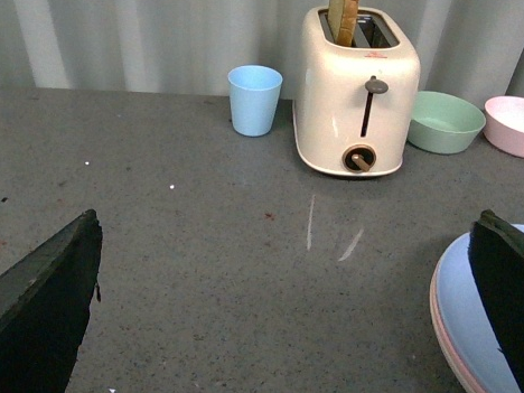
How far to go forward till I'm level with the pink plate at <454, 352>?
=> 13.4 centimetres
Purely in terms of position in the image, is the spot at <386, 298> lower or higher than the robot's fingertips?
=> lower
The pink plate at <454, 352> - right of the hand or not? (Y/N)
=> Y
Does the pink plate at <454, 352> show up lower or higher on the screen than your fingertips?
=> lower
